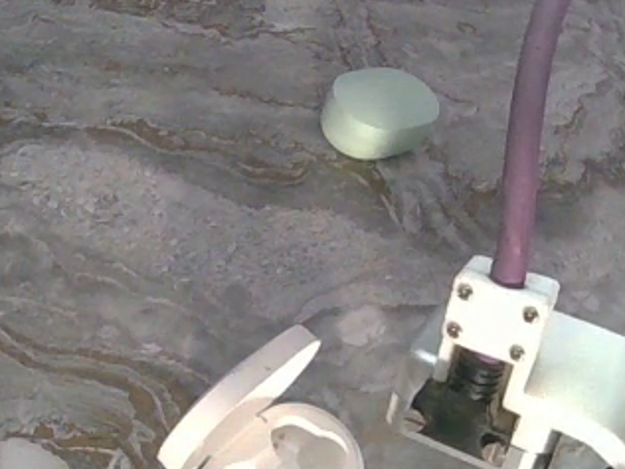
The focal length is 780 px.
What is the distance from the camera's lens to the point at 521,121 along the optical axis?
0.496 ft

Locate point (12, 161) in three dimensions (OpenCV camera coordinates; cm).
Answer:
(-11.3, -2.7, 29.8)

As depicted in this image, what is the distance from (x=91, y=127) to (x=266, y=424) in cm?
15.1

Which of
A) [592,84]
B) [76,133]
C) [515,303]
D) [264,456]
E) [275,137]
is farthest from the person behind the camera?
[592,84]

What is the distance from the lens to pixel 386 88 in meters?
0.37

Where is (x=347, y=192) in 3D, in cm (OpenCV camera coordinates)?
(1.6, -1.9, 35.2)

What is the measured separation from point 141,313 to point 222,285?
0.111ft

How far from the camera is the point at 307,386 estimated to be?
27.8 centimetres

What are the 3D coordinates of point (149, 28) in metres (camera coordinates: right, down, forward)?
(-0.078, -0.098, 0.378)

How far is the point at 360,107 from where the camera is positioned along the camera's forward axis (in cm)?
35.4

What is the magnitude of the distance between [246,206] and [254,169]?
24 millimetres

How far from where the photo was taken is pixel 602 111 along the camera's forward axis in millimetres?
485

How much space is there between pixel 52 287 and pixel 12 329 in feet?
0.07

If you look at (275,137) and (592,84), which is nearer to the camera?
(275,137)

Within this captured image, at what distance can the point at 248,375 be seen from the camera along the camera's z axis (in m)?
0.21

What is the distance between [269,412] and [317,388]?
36 mm

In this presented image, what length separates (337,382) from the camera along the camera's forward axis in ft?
0.93

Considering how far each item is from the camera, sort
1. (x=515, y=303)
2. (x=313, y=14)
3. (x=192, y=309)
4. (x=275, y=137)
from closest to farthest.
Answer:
(x=515, y=303)
(x=192, y=309)
(x=275, y=137)
(x=313, y=14)

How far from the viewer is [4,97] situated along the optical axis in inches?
12.48

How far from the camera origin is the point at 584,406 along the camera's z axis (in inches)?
6.28

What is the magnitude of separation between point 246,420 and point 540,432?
9.7cm

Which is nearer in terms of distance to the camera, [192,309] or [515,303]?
[515,303]

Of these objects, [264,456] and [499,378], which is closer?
[499,378]
